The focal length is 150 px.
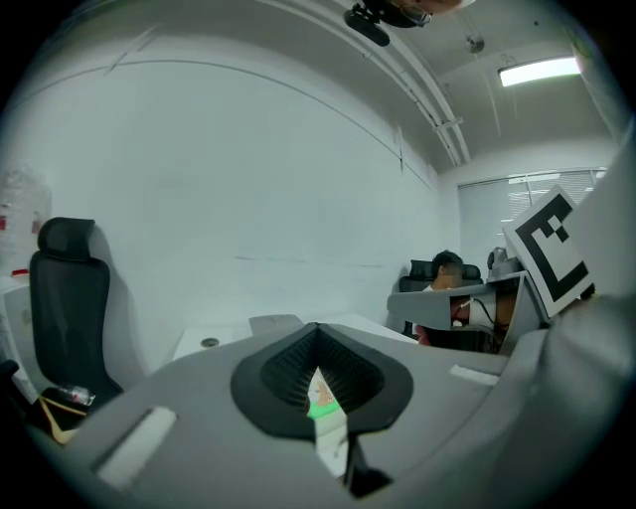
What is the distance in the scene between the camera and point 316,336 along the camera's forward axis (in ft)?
0.33

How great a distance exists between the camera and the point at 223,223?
0.57 meters

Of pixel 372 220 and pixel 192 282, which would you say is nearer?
pixel 192 282

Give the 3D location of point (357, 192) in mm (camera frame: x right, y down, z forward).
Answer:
(269, -418, 977)

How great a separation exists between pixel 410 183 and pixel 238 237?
1.78 meters

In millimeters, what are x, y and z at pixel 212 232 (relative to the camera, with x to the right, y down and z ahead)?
(-442, -86, 546)

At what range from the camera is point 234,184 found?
583mm

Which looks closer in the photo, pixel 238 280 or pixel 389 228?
pixel 238 280

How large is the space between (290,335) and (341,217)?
2.860ft

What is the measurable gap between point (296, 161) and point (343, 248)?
569 millimetres

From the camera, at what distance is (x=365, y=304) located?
3.376 ft

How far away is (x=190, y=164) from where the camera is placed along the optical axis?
1.548 ft

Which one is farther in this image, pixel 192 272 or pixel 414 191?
pixel 414 191

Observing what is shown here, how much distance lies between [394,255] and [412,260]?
32.0 centimetres

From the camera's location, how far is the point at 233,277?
1.942 ft

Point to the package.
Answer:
[321,401]

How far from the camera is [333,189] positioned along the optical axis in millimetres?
869

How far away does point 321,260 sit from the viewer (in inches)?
32.64
